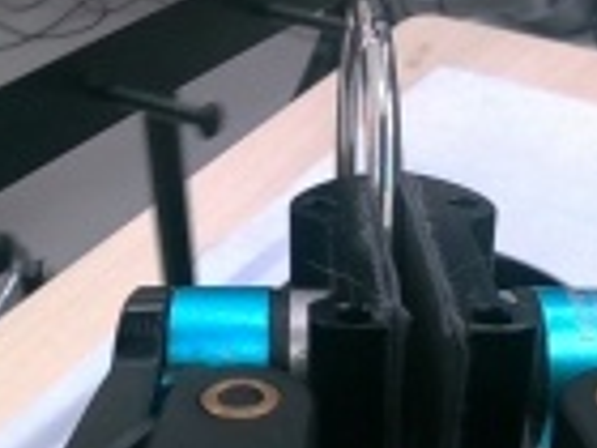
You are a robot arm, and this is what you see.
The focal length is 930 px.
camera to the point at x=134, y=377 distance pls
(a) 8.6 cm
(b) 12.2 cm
(a) 8.6 cm
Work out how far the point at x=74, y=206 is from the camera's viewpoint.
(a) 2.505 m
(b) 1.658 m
(b) 1.658 m
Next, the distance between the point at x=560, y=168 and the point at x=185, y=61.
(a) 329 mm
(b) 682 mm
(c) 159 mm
(a) 329 mm
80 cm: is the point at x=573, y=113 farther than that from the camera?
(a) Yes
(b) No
(b) No
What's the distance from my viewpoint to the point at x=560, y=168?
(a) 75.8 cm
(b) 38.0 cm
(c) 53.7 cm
(c) 53.7 cm
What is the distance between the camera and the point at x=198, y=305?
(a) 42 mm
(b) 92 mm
(b) 92 mm
